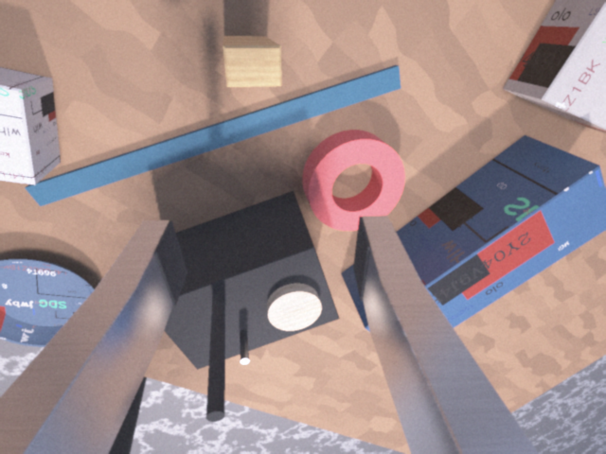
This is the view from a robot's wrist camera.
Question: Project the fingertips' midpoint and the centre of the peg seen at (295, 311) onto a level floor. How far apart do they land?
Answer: 65mm

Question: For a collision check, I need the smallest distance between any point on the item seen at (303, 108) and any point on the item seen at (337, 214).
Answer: 15mm

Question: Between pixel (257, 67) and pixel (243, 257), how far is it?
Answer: 91mm

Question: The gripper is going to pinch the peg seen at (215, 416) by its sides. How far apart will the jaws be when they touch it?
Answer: 6mm

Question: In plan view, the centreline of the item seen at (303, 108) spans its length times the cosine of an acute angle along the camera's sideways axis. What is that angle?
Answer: 15 degrees

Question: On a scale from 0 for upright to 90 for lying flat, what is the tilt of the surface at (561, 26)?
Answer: 0 degrees

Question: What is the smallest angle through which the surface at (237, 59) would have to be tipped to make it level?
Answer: 0 degrees

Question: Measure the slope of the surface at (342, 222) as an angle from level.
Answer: 0 degrees

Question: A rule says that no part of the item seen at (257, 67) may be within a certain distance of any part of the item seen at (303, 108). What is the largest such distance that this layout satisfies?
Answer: 20mm

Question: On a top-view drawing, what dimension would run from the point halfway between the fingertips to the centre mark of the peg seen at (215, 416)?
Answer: 57mm

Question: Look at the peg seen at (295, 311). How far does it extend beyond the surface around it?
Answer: 6mm

